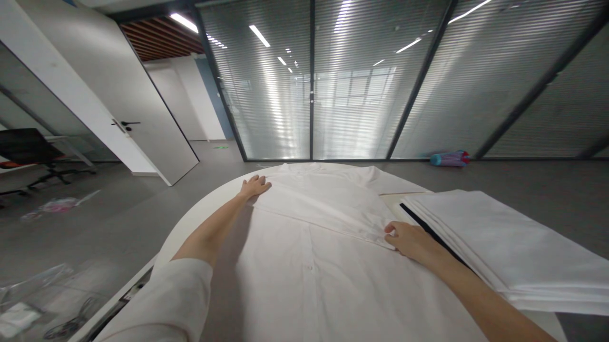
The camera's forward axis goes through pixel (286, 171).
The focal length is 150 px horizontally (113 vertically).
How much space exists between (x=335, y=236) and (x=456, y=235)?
0.215 m

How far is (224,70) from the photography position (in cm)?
210.2

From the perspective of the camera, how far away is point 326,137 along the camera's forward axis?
4283 millimetres

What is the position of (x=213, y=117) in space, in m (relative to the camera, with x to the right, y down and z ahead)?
(-1.740, -1.700, 3.577)

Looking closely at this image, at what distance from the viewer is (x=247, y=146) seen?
12.392ft

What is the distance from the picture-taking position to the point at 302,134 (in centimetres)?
477.4

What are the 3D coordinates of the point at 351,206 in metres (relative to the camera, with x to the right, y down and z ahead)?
(0.191, 0.139, 0.449)

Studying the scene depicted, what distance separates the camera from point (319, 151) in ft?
13.255

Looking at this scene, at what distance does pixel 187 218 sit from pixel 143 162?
187.1 cm

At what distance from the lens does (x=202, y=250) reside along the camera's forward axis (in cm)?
27.8

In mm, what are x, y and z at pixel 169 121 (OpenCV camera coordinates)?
(-1620, -900, 2077)

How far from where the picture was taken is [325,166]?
701 mm

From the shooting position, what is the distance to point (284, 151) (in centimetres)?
511.7

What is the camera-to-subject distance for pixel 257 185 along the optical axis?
22.02 inches
